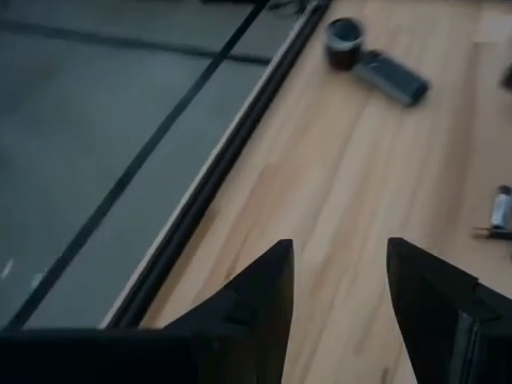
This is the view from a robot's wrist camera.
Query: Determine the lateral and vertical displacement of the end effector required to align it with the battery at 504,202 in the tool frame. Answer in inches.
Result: Go 7.7 in to the right and 2.8 in down.
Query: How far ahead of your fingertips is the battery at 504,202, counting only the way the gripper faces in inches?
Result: Approximately 9.2 in.
